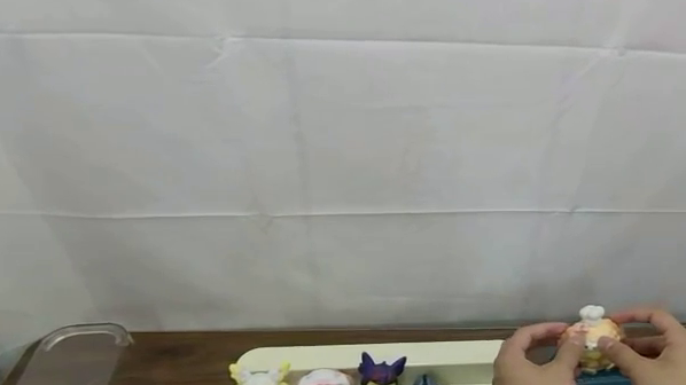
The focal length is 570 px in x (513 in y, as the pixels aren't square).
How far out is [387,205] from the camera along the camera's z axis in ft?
2.052

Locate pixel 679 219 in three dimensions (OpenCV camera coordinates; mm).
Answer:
(393, 29, 620)

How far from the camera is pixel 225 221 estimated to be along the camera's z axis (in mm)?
645

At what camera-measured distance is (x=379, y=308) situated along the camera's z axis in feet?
2.293

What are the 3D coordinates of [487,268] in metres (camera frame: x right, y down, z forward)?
(0.168, 0.099, 0.659)

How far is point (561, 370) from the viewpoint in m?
0.435

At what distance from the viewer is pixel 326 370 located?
0.561 metres

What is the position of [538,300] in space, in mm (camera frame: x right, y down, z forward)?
(239, 146, 673)

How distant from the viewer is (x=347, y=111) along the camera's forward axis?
57.3cm

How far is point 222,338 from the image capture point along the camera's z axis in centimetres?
70.4

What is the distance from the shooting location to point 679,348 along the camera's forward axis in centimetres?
41.4

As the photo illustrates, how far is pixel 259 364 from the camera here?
0.577 meters
